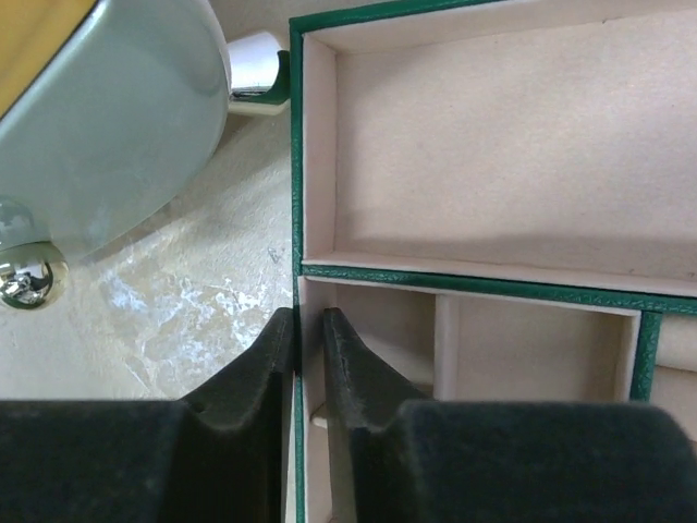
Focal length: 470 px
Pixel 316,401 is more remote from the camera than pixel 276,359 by 4.6 cm.
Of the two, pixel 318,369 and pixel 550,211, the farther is pixel 318,369.
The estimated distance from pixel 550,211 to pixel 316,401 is 8.5 cm.
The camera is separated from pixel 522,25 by 11.7 cm.
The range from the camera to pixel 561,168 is 12.1 cm.
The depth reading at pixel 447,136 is 13.1 cm.
